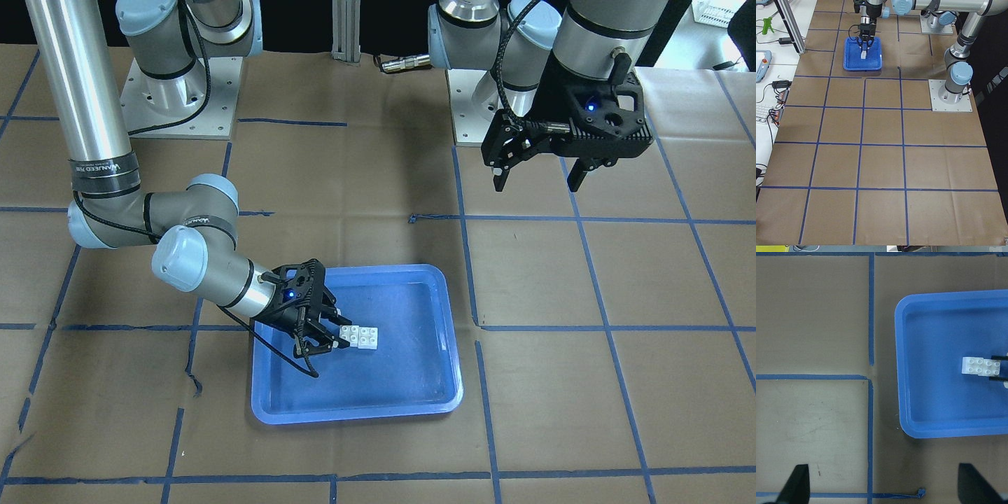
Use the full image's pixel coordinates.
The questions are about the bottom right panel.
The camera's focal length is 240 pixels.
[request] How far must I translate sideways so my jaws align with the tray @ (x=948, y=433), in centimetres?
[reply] right 14.0 cm
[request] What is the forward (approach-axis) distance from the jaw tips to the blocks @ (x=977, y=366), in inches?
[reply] 12.0 in
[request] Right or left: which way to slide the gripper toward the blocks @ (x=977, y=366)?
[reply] right
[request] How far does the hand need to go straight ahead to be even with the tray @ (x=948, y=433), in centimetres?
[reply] 28.9 cm
